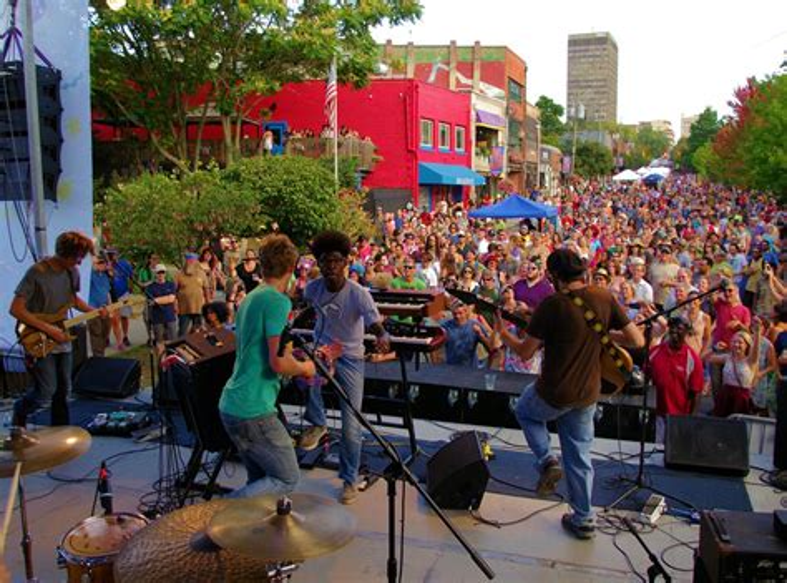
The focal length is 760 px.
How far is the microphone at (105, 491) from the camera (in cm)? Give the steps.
Edges: (102, 461), (108, 515)
Real size across the view ≈ 30.1 cm
Size in the image = sqrt((108 - 102)^2 + (515 - 461)^2) = 54 px
Depth = focal length * real size / size in the image = 760 * 30.1 / 54 = 423.6 cm
